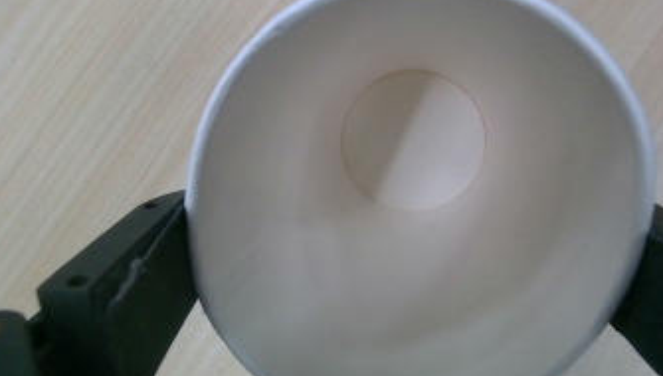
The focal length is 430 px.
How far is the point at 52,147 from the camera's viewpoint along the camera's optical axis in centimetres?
22.5

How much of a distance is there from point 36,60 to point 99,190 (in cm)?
7.8

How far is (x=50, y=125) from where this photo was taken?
0.741ft

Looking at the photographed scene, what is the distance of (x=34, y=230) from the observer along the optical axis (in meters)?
0.225

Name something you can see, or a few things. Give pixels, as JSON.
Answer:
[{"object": "cup", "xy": [414, 141]}]

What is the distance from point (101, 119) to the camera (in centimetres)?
22.2

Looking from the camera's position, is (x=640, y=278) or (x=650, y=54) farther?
(x=650, y=54)

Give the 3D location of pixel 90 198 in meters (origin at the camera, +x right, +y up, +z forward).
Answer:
(-0.122, -0.005, 0.222)

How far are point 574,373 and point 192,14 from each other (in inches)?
9.82

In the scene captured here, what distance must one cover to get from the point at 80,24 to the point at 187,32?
59mm

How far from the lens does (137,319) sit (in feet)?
0.223

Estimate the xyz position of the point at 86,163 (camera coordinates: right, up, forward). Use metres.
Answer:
(-0.125, 0.013, 0.223)

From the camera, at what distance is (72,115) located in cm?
22.5

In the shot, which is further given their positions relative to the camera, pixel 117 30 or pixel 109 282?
pixel 117 30

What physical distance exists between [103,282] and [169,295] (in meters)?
0.017

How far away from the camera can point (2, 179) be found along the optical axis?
8.99 inches

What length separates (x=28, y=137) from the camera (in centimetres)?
22.7

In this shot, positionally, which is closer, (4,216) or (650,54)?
(650,54)
